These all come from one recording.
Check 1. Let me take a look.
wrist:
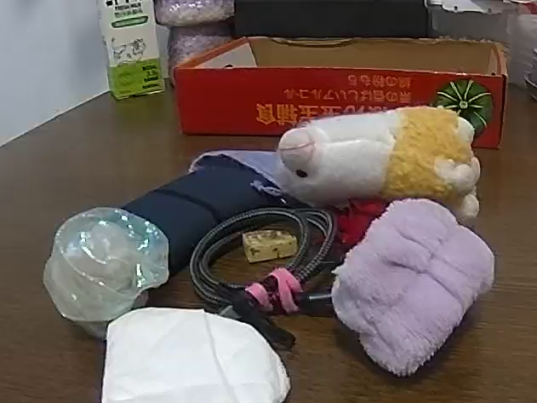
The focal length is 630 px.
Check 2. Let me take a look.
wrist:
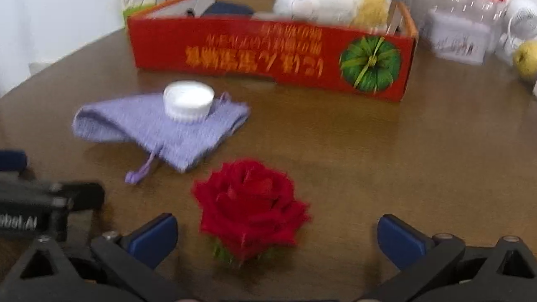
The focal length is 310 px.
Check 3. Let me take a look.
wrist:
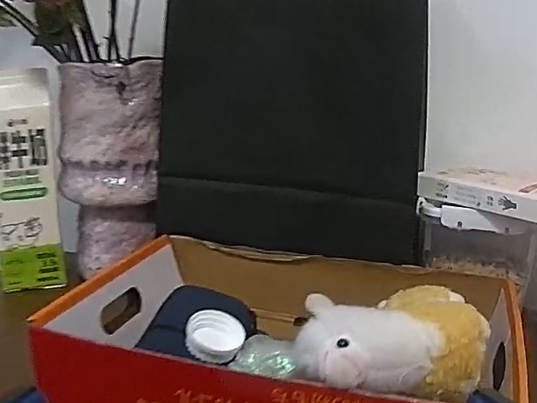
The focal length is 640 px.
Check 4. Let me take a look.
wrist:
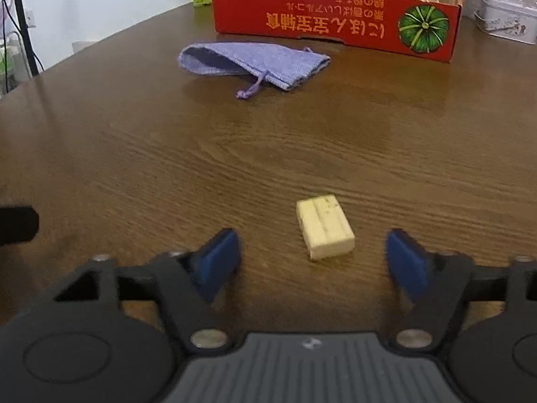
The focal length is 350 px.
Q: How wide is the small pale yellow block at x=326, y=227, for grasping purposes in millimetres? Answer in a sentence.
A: It's about 23 mm across.
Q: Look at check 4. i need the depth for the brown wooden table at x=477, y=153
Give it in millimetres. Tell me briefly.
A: 234 mm from the camera.
